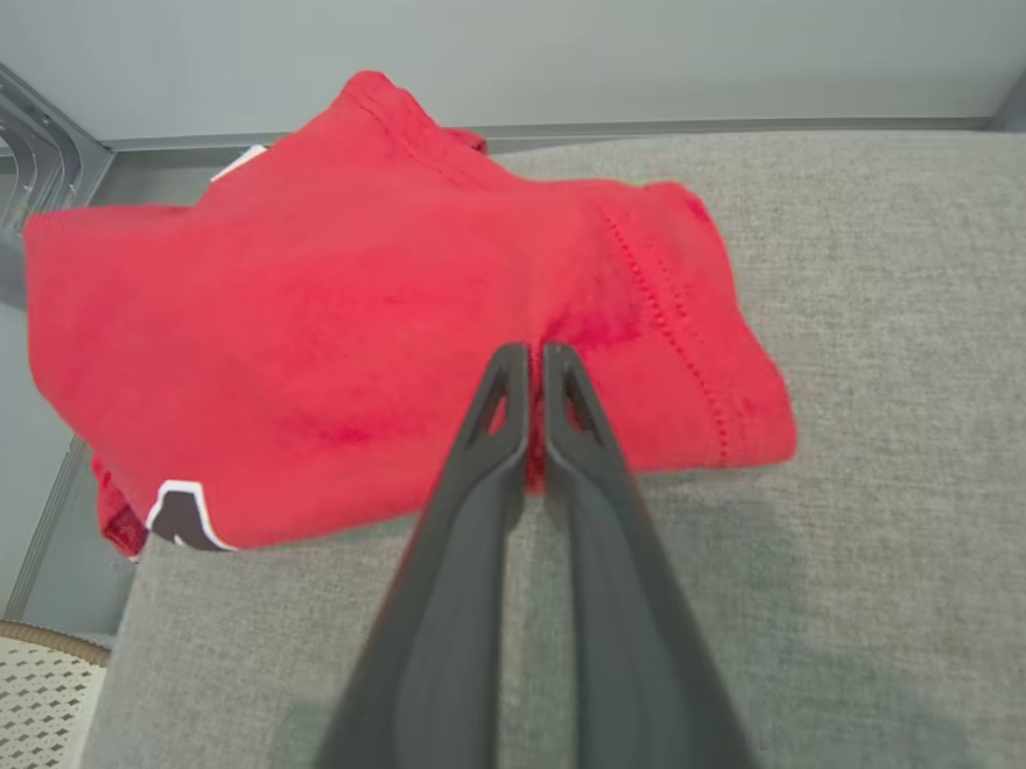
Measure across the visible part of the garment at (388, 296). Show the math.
Actual size ≈ 20.8 cm
Edge pixels: (30, 355), (723, 242)
Size in the image = √((723 - 30)² + (355 - 242)²) = 702 px
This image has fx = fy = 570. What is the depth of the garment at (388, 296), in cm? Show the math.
Distance from the camera = focal length · actual size / size in the image = 570 · 20.8 / 702 = 16.9 cm
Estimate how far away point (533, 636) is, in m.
0.126
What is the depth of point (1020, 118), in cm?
42.7
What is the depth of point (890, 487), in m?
0.123
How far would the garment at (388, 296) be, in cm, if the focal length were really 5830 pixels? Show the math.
Distance from the camera = focal length · actual size / size in the image = 5830 · 20.8 / 702 = 172.7 cm
